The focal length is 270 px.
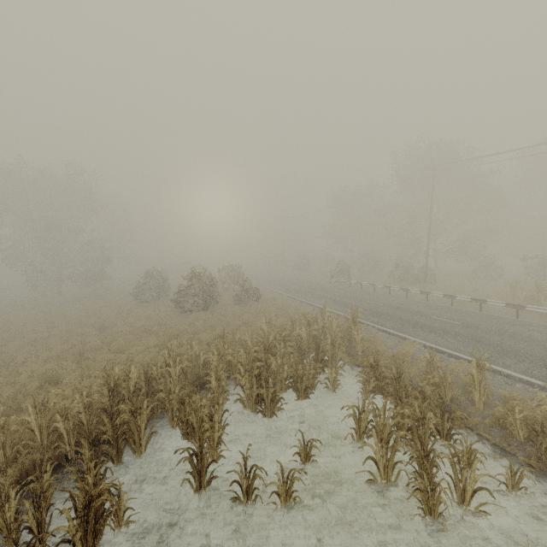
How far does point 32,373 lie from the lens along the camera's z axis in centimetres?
1214

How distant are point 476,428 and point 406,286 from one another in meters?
22.7

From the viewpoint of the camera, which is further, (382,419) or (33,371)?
(33,371)

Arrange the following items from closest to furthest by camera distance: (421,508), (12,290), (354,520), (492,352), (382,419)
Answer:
(421,508) → (354,520) → (382,419) → (492,352) → (12,290)

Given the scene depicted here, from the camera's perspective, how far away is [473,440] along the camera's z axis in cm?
725

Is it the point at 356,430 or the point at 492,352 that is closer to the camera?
the point at 356,430

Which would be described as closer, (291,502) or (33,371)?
(291,502)

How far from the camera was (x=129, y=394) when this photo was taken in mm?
8422

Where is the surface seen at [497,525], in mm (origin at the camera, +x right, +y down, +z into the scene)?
(4510, 5080, 5520)

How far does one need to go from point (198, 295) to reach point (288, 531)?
59.7 ft

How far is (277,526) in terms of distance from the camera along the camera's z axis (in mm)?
5707

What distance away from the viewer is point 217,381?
360 inches

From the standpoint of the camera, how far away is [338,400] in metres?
9.94

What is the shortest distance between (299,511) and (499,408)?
213 inches

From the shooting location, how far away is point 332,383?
32.7 ft

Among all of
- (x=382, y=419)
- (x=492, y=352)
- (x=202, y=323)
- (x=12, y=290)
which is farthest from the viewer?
(x=12, y=290)

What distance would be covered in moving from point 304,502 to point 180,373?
5429mm
